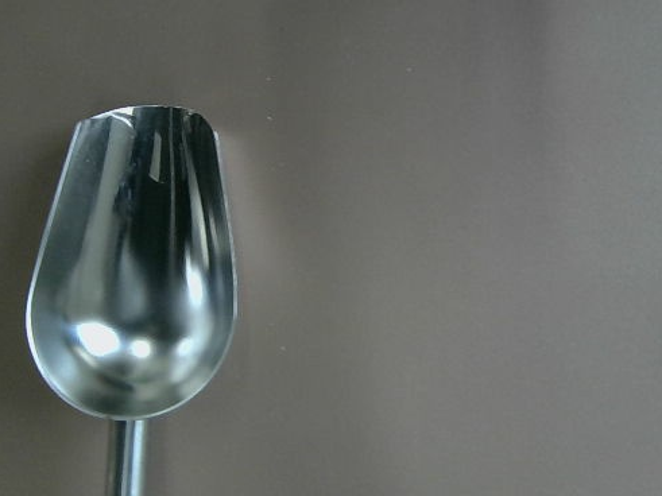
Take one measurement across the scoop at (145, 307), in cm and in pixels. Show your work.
Real size ~ 10.0 cm
Edge pixels: (31, 280), (233, 328)
Apparent size = sqrt((233 - 31)**2 + (328 - 280)**2) = 208 px
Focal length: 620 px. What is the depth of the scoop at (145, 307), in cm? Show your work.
Depth = focal length * real size / apparent size = 620 * 10.0 / 208 = 29.8 cm
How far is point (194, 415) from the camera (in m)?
0.328
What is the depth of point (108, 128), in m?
0.302
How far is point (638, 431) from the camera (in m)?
0.314
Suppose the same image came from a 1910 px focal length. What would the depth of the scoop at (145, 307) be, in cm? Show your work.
Depth = focal length * real size / apparent size = 1910 * 10.0 / 208 = 91.8 cm
